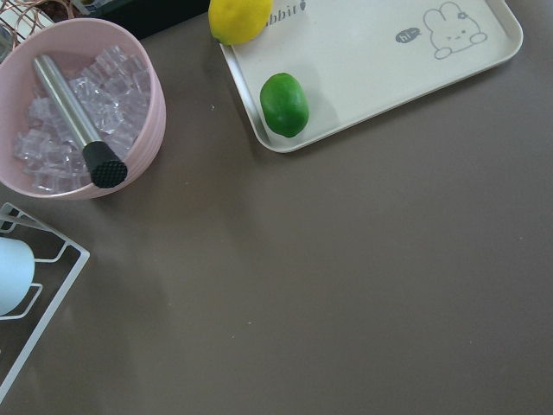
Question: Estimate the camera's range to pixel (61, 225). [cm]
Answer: 49.1

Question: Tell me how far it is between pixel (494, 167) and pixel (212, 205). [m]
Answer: 0.304

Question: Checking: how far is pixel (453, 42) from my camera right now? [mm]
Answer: 455

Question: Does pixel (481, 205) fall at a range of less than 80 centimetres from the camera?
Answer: Yes

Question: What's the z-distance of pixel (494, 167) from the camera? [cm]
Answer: 41.0

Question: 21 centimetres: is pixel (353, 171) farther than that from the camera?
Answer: Yes

